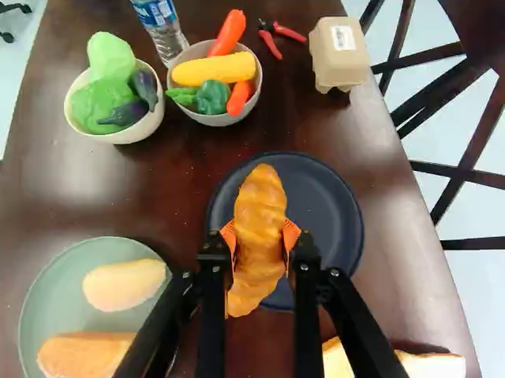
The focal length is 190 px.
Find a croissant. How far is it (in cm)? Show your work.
Position in the image: (260, 202)
Endpoints: (255, 307), (264, 164)
Size in the image = √((264 - 255)² + (307 - 164)²) = 143 px
Physical size ≈ 13.4 cm
Distance = focal length × physical size / size in the image = 190 × 13.4 / 143 = 17.8 cm
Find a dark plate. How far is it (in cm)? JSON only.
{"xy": [323, 208], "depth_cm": 32.3}
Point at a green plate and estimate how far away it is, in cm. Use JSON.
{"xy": [57, 307], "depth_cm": 28.5}
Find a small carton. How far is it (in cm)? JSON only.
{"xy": [341, 59], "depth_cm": 32.8}
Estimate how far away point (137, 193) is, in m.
0.339
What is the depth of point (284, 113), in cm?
37.9
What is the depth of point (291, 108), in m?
0.381
